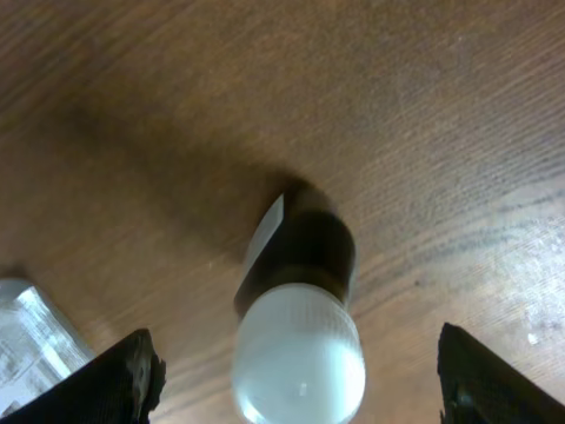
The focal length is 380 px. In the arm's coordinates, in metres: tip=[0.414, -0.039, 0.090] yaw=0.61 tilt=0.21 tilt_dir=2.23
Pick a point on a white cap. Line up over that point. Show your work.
White cap: pixel (299, 369)
Going straight down, the gripper lands at: (280, 350)
Offset right in the image ≈ 0.005 m
Offset up in the image ≈ 0.005 m (as if seen from straight overhead; perspective puts the point's pixel below the landing spot)
Image right, in the arm's axes = (cos(yaw), sin(yaw)) = (cos(0.61), sin(0.61)) = (0.820, 0.573)
Image up, in the arm's axes = (-sin(yaw), cos(yaw)) = (-0.573, 0.820)
Move = offset right × image right + offset up × image up = 0.005 × (0.820, 0.573) + 0.005 × (-0.573, 0.820) = (0.001, 0.007) m
Goal = tip + move = (0.414, -0.039) + (0.001, 0.007) = (0.415, -0.032) m
Length of the move = √(0.001² + 0.007²) = 0.007 m
Lined up already (within 0.02 m)? 0.007 < 0.02, so yes
